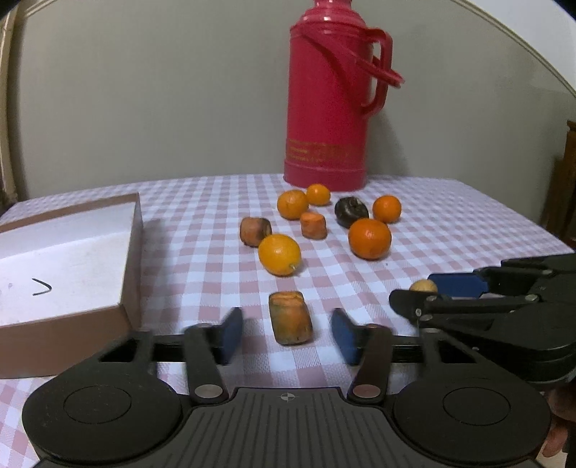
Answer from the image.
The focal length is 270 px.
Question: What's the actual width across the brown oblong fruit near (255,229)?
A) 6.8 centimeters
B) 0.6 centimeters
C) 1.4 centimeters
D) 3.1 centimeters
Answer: D

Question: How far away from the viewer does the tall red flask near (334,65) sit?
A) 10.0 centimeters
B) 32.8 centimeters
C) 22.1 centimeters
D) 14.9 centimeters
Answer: B

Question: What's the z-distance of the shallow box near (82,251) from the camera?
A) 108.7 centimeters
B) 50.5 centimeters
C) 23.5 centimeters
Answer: C

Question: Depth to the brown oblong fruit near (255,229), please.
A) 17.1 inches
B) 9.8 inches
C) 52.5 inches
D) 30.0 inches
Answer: B

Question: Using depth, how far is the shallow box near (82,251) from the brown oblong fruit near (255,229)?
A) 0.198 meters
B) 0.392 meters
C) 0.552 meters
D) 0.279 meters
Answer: A

